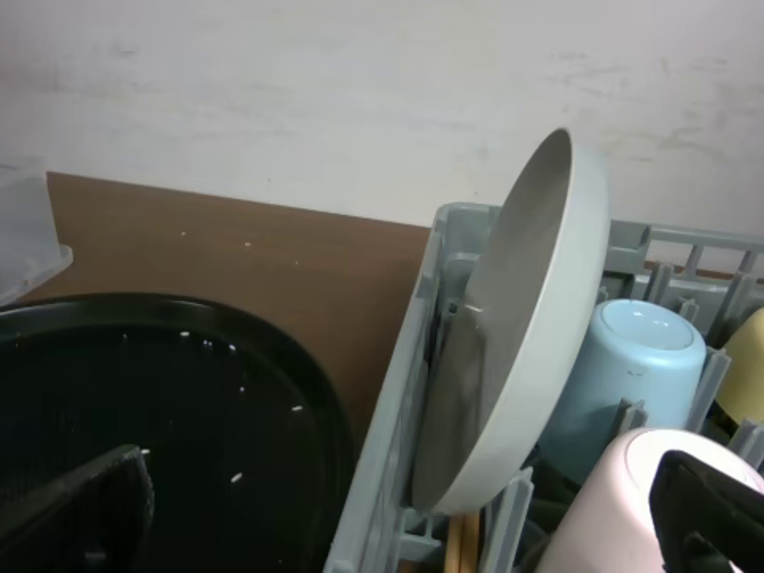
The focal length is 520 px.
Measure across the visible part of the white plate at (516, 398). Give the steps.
Actual span ≈ 14.3 cm
Edges: (446, 513), (587, 152)
Apparent span = √((587 − 446)² + (513 − 152)²) = 388 px
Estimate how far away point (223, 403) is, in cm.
35.0
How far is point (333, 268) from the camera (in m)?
0.54
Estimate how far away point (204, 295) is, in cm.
48.0
